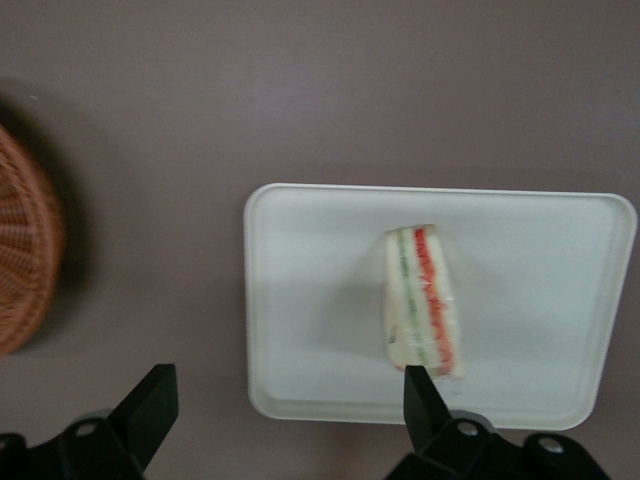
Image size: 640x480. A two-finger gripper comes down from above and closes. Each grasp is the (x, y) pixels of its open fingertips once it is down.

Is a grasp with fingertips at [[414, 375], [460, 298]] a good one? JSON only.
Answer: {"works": true}

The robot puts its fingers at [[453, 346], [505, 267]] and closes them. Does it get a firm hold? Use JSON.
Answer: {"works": false, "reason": "finger_hits_object"}

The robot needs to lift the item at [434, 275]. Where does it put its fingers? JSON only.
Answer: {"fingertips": [[389, 342], [469, 329]]}

